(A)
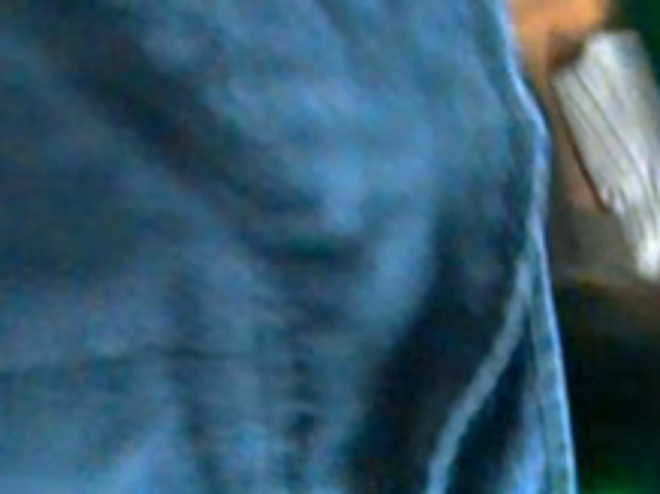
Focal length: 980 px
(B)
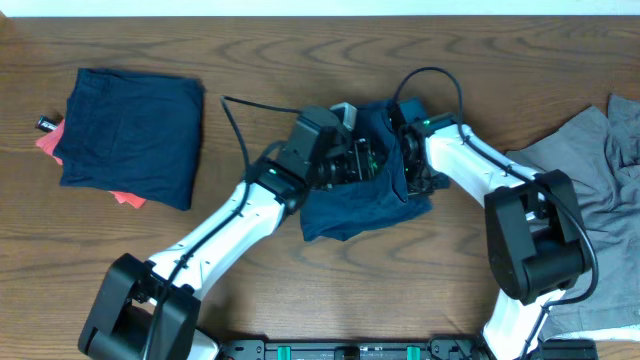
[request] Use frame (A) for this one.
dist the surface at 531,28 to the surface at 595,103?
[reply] 4.3 cm.
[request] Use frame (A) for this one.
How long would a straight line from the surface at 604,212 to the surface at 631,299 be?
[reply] 25.7 cm.
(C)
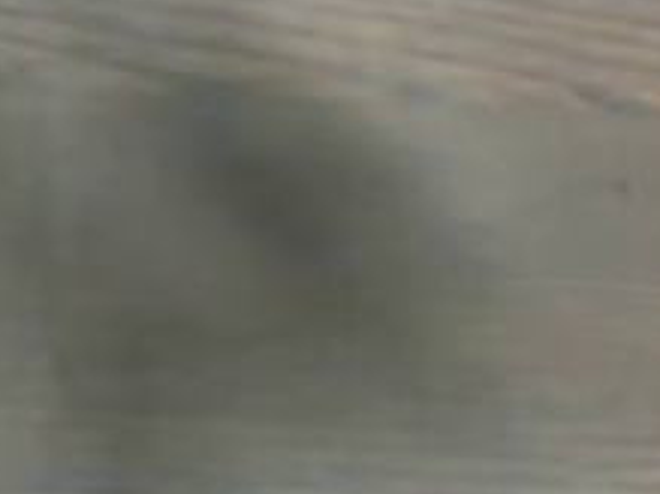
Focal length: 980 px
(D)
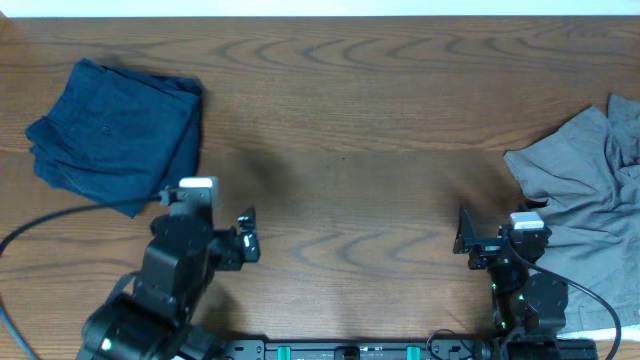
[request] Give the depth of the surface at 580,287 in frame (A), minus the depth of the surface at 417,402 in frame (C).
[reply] -18.4 cm.
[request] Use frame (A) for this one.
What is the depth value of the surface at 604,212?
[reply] 40.4 cm.
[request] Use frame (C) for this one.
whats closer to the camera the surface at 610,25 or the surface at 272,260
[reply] The surface at 272,260.
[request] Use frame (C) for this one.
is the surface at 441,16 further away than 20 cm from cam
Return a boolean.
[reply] True
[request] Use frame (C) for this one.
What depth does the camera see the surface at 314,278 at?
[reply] 36.4 cm.
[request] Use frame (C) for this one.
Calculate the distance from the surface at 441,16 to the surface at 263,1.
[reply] 7.6 cm.
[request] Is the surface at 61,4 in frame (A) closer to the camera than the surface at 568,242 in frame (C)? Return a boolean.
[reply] True
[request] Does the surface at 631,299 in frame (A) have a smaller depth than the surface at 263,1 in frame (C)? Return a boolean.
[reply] True
